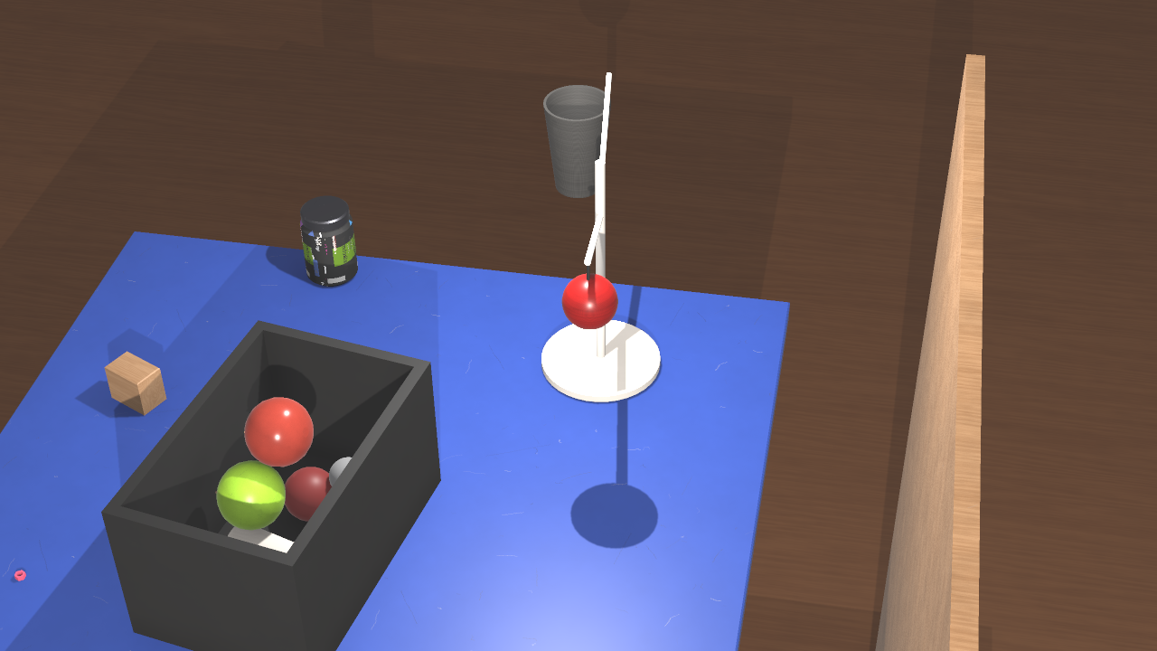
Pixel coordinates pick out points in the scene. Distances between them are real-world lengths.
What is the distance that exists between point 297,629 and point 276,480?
17.1cm

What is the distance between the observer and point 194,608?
1622mm

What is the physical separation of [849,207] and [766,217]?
194 millimetres

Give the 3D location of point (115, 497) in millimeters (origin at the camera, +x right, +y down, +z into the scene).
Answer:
(-435, 162, 1593)

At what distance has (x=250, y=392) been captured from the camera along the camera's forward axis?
1.788 m

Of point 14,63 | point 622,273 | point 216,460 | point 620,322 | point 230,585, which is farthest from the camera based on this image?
point 14,63

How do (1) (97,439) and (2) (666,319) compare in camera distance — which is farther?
(2) (666,319)

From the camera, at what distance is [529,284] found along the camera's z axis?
6.938 ft

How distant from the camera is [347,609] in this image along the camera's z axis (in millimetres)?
1671

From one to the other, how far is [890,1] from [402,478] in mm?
3170

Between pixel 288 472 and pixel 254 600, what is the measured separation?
11.59 inches

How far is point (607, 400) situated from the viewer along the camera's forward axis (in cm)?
193.9

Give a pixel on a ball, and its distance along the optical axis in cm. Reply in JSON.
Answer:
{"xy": [589, 301], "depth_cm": 168.4}

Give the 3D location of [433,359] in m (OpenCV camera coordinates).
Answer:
(-0.171, 0.040, 2.005)

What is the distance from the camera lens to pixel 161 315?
2076 mm

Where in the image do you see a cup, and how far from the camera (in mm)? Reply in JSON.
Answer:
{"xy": [575, 136], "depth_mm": 1905}

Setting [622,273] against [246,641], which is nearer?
[246,641]

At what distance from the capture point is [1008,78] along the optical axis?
424.6 cm

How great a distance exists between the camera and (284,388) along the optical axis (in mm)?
1828
